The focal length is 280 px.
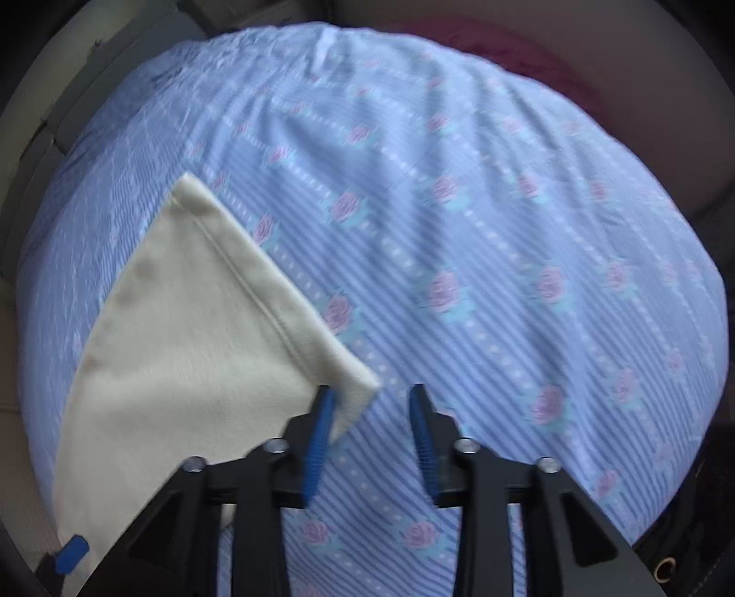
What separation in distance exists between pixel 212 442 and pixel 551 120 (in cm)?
33.7

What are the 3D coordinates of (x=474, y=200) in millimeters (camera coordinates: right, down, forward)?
(58, -65, 144)

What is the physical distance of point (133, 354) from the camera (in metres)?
0.17

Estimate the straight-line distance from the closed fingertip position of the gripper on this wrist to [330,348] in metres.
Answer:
0.03

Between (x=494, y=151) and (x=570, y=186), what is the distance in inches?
2.20

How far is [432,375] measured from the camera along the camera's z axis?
0.421 ft

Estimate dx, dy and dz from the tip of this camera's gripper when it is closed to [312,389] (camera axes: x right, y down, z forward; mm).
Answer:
(-30, 0, 7)

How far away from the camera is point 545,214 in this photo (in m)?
0.13

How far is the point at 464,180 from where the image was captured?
147mm

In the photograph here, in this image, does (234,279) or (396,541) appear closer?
(396,541)

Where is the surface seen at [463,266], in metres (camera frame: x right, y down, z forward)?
(0.047, -0.025, 0.137)

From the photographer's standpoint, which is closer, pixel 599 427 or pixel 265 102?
pixel 599 427

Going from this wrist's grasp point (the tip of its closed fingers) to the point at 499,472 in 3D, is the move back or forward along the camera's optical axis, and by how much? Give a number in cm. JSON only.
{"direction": "back", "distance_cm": 6.6}

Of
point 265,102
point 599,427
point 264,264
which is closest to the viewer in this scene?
point 599,427

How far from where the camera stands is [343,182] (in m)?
0.16

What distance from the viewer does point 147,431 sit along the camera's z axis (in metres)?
0.16

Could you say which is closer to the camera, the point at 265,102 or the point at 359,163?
the point at 359,163

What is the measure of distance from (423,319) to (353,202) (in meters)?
0.08

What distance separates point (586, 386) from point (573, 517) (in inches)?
3.50

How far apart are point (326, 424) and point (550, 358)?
109 millimetres

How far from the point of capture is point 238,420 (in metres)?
0.14

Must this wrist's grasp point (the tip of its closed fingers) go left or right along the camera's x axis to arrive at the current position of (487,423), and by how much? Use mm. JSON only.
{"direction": "right", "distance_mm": 54}

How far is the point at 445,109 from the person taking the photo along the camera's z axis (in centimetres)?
16.4

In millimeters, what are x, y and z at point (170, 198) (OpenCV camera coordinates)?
(-180, -105, 190)

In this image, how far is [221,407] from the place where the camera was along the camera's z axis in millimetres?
147

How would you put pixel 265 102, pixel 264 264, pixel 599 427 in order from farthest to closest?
pixel 265 102
pixel 264 264
pixel 599 427

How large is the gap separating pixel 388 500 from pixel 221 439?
10.4cm
